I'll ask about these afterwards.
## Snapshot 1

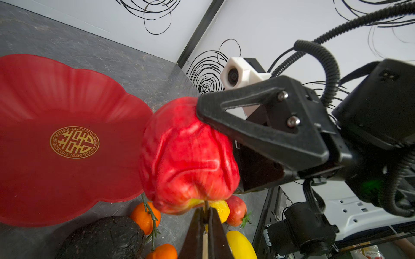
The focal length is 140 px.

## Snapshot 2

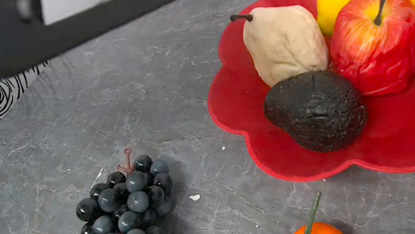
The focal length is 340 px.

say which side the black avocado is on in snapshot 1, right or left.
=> left
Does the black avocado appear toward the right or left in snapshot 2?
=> right
